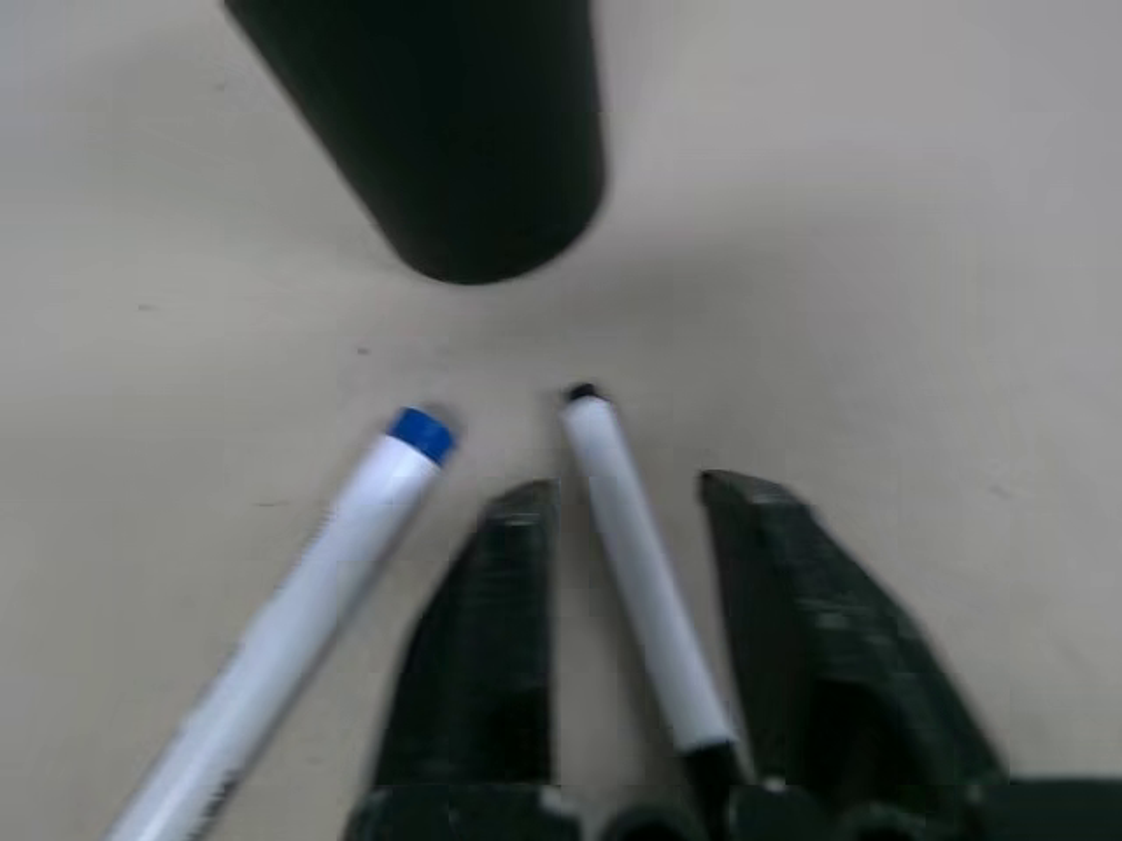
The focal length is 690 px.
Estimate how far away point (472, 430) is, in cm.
14.5
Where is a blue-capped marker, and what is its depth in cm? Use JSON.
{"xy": [298, 614], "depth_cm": 12.6}
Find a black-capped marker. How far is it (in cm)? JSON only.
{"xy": [639, 580], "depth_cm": 11.6}
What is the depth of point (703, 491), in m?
0.101
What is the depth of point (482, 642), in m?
0.068
